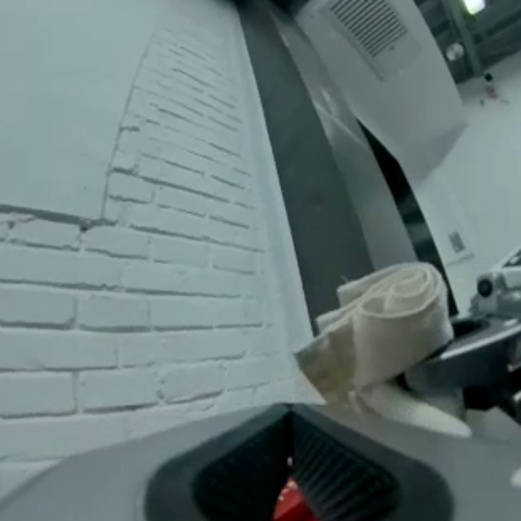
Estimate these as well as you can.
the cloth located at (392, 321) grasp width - 6.5 centimetres.
